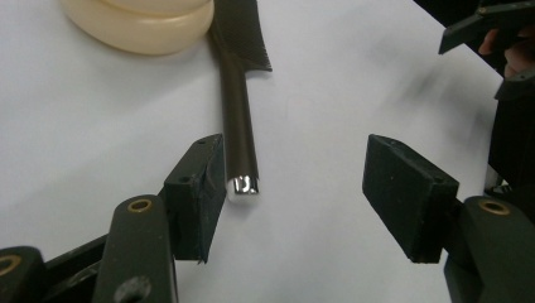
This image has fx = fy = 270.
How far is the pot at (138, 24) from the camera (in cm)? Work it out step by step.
True size ≈ 8.1 cm
Edges: (80, 27), (208, 27)
Size in the image = 208 - 80 = 128 px
Distance = focal length × true size / size in the image = 270 × 8.1 / 128 = 17.1 cm
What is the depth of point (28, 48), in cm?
16.2
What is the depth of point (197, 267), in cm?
14.3
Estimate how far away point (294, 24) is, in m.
0.28
